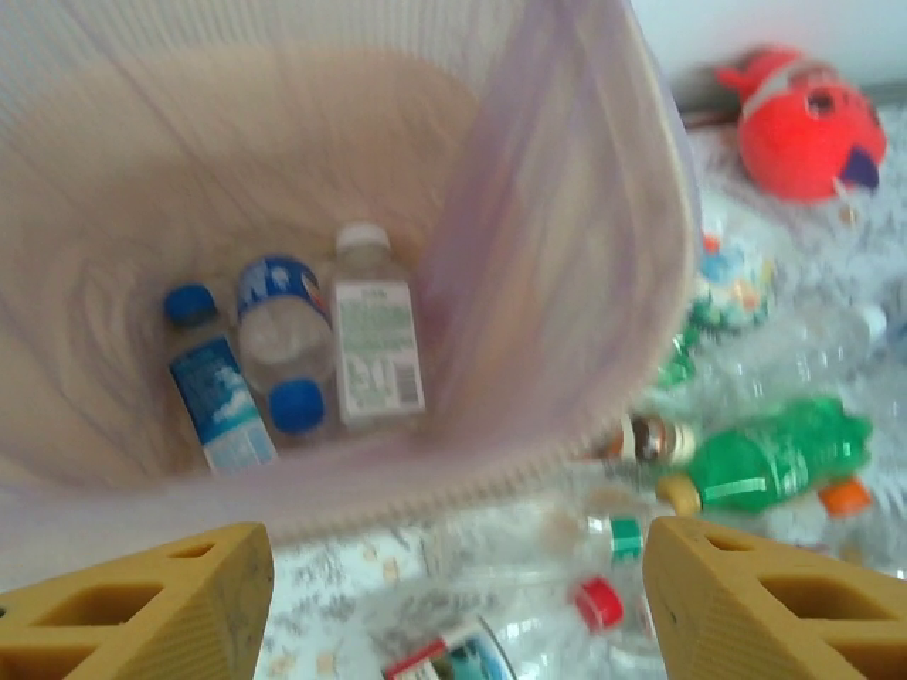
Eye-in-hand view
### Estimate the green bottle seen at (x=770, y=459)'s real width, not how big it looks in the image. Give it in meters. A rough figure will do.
0.06 meters

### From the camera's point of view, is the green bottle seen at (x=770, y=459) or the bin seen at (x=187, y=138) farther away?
the green bottle

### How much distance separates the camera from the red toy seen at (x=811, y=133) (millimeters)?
439 millimeters

